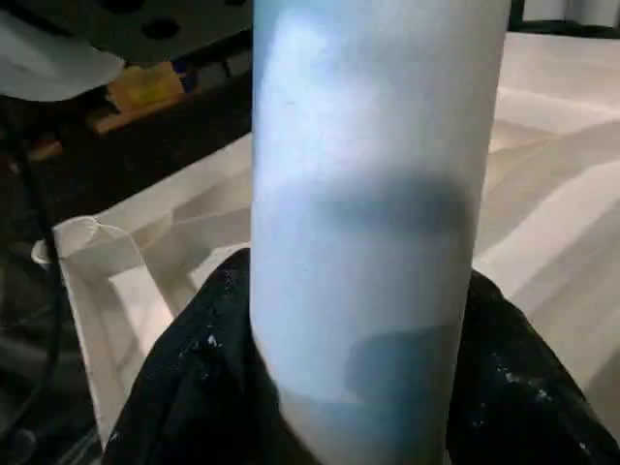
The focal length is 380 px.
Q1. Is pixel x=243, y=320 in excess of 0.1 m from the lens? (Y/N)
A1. N.

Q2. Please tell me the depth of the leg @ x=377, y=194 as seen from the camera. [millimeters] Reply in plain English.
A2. The leg @ x=377, y=194 sits 59 mm from the camera.

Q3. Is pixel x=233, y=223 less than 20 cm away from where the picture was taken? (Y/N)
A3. N.

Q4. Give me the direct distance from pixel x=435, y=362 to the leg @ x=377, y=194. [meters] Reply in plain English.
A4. Taking depth into account, pixel x=435, y=362 and the leg @ x=377, y=194 are 0.033 m apart.

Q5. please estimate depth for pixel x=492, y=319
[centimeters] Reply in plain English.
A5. The distance between the lens and pixel x=492, y=319 is 7.3 cm.

